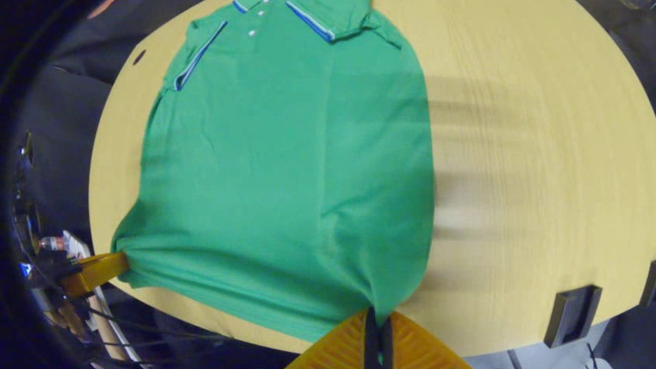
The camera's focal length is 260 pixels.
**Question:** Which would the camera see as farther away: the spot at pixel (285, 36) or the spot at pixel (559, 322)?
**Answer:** spot at pixel (285, 36)

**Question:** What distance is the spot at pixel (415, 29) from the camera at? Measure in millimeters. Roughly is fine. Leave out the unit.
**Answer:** 218

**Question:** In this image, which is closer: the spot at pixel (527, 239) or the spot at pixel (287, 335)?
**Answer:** spot at pixel (527, 239)

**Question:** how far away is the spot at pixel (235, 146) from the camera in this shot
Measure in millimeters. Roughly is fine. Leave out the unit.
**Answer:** 257

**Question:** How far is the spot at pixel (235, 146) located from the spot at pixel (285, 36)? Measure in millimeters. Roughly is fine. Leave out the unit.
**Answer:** 172

